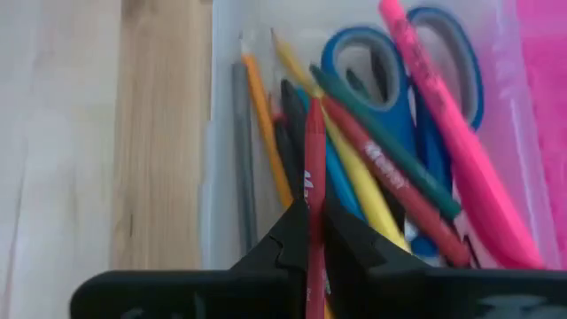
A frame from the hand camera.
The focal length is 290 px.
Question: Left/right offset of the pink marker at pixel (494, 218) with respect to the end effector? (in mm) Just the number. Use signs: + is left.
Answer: -71

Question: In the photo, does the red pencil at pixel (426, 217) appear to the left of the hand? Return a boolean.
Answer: False

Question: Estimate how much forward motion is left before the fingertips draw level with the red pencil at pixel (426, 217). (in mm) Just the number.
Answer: 6

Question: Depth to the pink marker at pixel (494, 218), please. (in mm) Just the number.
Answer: 110

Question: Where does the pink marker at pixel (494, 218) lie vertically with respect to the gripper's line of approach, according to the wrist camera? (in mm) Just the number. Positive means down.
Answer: +3

